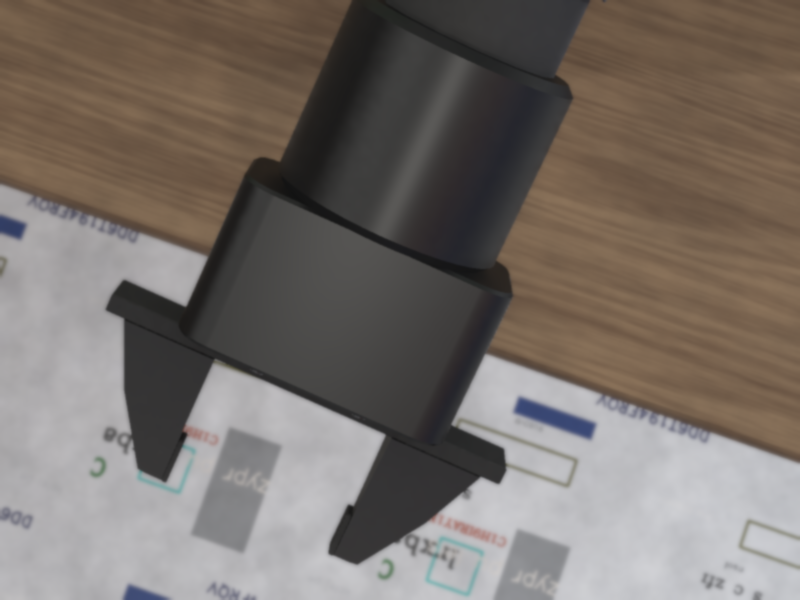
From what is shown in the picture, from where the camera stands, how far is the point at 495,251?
0.58 metres

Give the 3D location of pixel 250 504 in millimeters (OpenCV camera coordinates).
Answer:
(-137, 188, 1778)

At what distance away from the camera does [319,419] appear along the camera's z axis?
1788 mm

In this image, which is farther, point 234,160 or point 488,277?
point 234,160

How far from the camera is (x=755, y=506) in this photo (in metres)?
1.78

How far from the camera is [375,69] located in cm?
55.7

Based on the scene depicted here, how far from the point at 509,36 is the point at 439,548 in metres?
1.25

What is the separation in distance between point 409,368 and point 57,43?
500mm

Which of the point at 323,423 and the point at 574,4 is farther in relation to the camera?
the point at 323,423

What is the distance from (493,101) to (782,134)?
0.49 m

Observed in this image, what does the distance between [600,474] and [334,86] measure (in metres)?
1.25

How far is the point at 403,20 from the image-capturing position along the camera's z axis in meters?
0.56

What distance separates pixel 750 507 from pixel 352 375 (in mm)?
1257

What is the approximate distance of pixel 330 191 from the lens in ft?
1.85

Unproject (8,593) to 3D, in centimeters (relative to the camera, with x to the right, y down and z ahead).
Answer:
(-35.7, 26.8, 176.8)

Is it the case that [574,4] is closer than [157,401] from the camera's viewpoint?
Yes

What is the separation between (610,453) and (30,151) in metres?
0.89

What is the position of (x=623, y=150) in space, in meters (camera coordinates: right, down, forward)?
(0.117, -0.078, 1.012)

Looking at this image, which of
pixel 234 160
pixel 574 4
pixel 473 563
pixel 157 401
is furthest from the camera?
pixel 473 563

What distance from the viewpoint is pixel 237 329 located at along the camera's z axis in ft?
1.90

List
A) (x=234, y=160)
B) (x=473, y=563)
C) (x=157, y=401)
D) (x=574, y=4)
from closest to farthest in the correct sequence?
(x=574, y=4) < (x=157, y=401) < (x=234, y=160) < (x=473, y=563)

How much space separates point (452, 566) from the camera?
177.2 cm

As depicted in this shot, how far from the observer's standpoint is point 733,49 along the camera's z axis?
1019 mm
